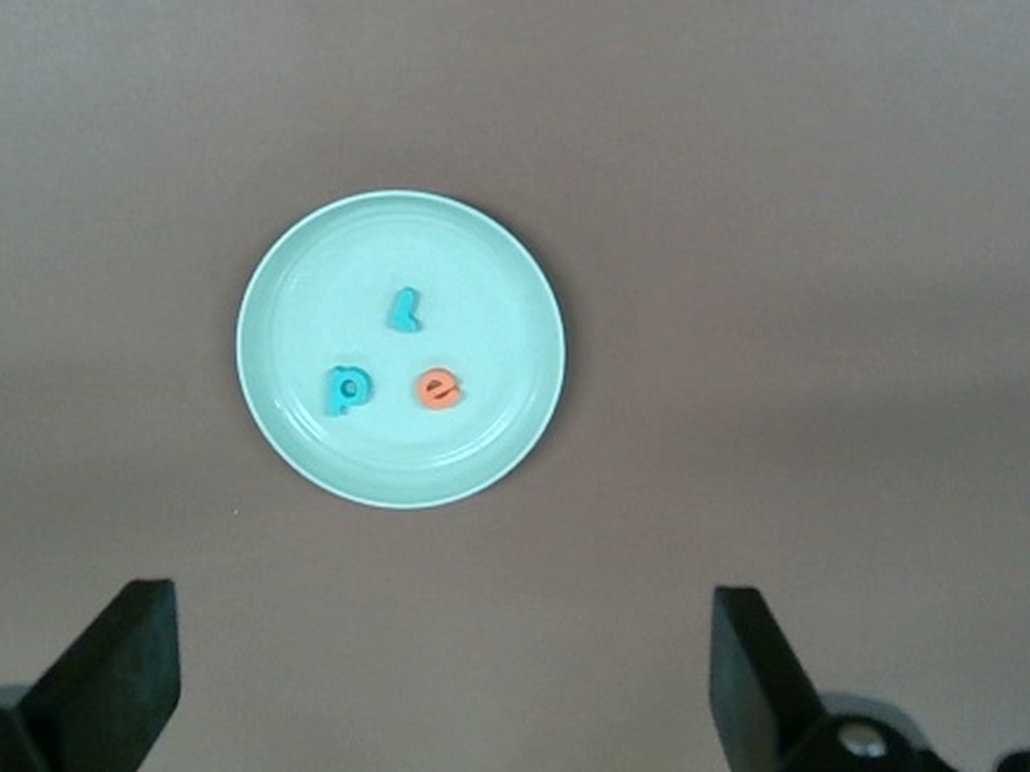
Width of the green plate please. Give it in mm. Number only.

200

